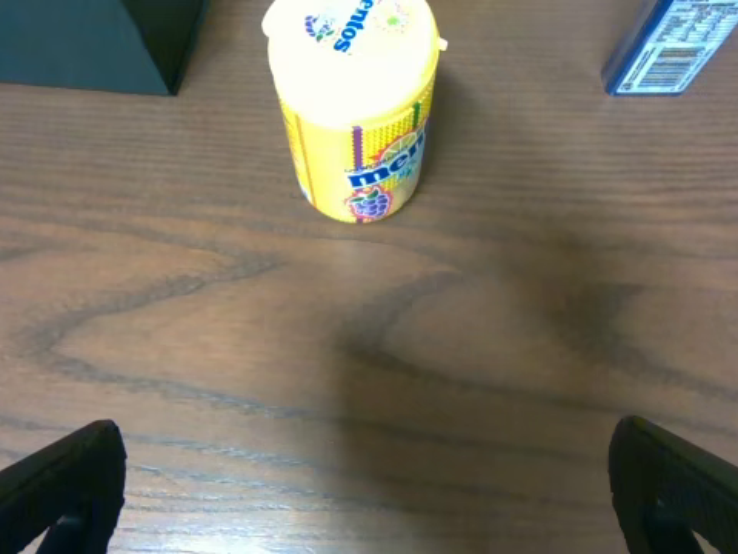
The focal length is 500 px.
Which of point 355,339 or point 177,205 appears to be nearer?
point 355,339

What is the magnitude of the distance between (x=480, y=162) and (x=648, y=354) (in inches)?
4.44

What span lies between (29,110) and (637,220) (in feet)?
1.020

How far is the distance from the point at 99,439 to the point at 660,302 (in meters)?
0.216

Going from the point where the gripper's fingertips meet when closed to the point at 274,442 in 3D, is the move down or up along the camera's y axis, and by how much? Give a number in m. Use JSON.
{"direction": "down", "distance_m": 0.031}

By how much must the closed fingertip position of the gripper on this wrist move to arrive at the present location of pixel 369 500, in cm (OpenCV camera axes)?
(0.3, 5.0, 9.3)

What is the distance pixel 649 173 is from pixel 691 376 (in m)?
0.097

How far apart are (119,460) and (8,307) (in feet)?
0.546

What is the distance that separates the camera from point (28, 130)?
0.253 metres

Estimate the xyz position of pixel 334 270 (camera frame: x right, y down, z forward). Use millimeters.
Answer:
(-15, -3, 222)

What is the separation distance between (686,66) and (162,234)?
0.259 meters

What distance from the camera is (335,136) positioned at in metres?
0.166

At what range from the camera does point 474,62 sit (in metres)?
0.267

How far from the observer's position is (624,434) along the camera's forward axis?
0.090 meters

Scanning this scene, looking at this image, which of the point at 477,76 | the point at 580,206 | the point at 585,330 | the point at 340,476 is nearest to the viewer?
the point at 340,476

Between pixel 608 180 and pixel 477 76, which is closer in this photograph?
pixel 608 180

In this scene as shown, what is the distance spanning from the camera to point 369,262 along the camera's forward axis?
22.4cm

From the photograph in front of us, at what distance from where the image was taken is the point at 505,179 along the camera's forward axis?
239mm

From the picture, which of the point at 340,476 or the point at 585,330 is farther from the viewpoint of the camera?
the point at 585,330

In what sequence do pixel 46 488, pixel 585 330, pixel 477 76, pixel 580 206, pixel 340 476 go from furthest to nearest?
pixel 477 76, pixel 580 206, pixel 585 330, pixel 340 476, pixel 46 488

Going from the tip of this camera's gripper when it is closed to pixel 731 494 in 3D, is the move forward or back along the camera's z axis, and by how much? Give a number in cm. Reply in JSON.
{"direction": "back", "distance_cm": 2.9}

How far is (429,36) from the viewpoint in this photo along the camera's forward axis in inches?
6.16

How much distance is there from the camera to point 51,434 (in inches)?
7.75

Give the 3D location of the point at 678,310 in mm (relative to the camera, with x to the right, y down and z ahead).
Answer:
(132, 14, 214)

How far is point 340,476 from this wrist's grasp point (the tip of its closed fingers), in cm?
10.5

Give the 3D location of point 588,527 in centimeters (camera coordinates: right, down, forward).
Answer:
(8.0, 9.2, 18.4)

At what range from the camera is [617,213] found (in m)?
0.232
